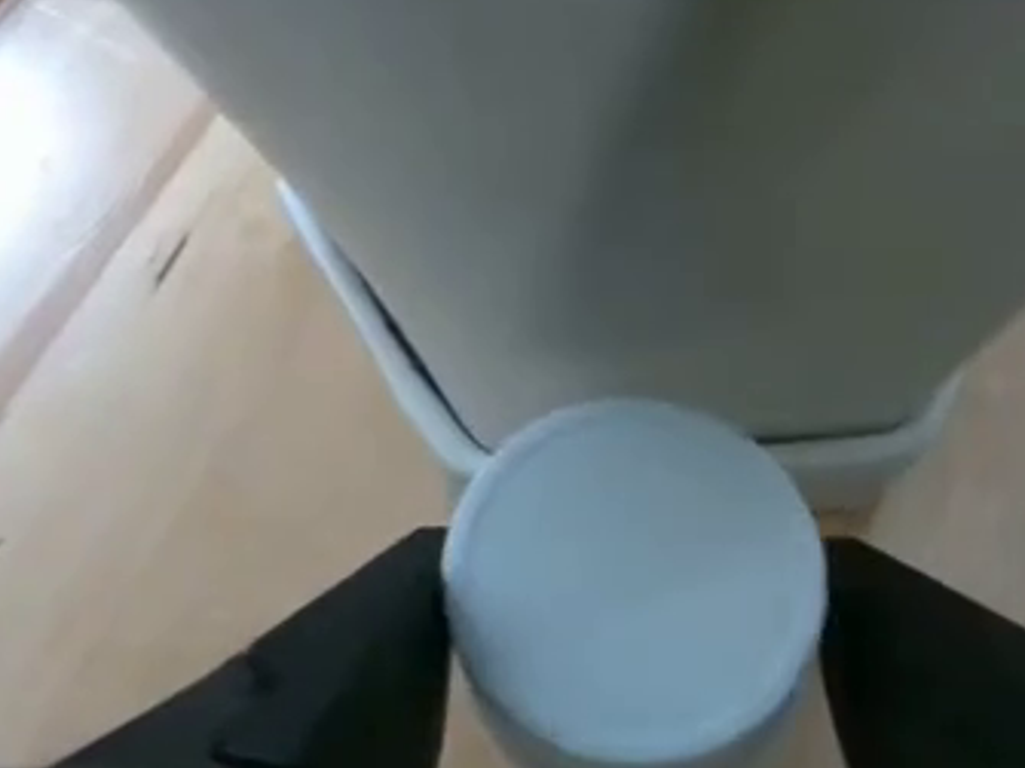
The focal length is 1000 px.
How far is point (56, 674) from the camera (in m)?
0.164
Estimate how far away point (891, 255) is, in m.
0.098
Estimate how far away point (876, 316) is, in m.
0.110
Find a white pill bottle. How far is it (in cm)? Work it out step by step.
Position in the image: (637, 616)
Edge pixels: (496, 735), (770, 460)
Size in pixels = sqrt((770 - 496)^2 + (735 - 460)^2) = 388 px
Physical size: about 3.6 cm
Depth = focal length * physical size / size in pixels = 1000 * 3.6 / 388 = 9.3 cm
